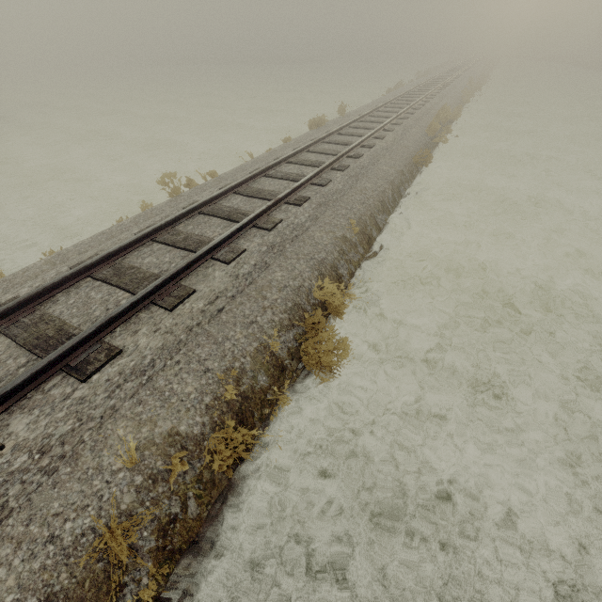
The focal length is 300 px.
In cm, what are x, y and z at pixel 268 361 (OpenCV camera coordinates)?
(-47, 87, 433)

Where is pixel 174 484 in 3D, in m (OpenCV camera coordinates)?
(-1.32, 1.91, 3.13)

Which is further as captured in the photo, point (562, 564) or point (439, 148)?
point (439, 148)

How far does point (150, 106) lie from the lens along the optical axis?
83.9 feet

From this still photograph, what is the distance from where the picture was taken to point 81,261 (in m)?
5.57

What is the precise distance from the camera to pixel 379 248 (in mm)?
7535

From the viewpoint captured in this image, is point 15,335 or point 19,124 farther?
point 19,124

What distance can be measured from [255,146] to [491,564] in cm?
1797

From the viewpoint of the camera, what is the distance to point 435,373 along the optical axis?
16.3ft

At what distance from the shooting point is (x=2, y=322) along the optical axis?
4363mm

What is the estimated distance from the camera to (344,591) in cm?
295

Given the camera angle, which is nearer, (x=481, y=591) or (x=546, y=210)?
(x=481, y=591)

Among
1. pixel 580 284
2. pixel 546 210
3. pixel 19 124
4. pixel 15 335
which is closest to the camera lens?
pixel 15 335

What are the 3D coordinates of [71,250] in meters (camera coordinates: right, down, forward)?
(-4.80, -1.05, 6.29)

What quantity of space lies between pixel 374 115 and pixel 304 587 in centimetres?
1804

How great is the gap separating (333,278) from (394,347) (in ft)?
5.64

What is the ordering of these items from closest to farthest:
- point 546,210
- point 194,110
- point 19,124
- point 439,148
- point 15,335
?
point 15,335, point 546,210, point 439,148, point 19,124, point 194,110

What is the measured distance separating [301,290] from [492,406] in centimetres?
345

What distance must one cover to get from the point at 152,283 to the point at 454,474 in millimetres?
5015
